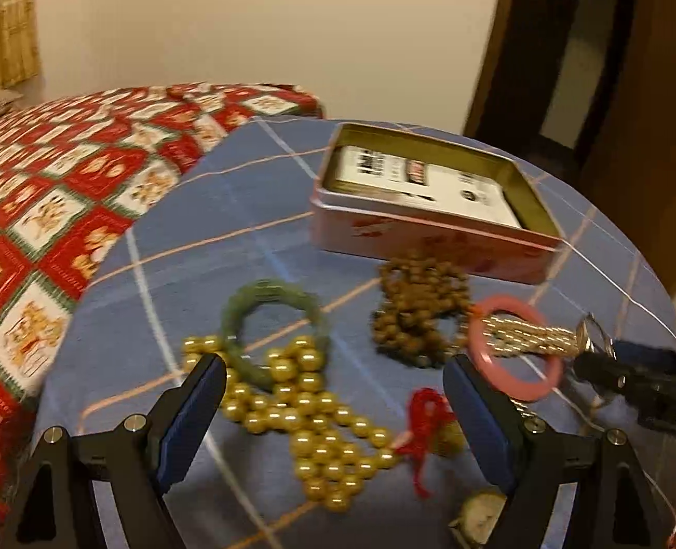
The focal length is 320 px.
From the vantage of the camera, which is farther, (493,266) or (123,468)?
(493,266)

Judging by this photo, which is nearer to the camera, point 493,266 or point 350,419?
point 350,419

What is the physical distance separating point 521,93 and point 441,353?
3137mm

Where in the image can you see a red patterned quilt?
(19, 251)

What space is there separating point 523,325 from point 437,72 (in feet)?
4.420

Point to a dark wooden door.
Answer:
(668, 121)

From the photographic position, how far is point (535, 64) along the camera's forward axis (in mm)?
1997

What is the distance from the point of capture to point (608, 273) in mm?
256

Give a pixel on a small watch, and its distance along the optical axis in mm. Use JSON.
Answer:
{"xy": [478, 521], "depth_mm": 104}

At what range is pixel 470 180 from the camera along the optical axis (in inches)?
13.08

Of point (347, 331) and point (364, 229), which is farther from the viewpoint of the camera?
point (364, 229)

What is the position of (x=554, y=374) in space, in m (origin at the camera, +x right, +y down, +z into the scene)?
(0.144, 0.067, 0.170)

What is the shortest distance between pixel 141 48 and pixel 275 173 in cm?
182.1

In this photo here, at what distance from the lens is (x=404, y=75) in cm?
118.0

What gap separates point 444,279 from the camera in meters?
0.204

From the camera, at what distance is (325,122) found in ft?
1.298

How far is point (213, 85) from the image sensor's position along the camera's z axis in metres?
0.524

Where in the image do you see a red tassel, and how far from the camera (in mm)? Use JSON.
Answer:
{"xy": [429, 422], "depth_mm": 145}

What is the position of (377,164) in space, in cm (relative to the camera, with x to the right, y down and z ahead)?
(4.2, -11.7, 32.7)

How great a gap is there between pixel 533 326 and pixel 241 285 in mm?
197

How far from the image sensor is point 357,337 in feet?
0.608

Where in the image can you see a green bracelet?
(273,324)
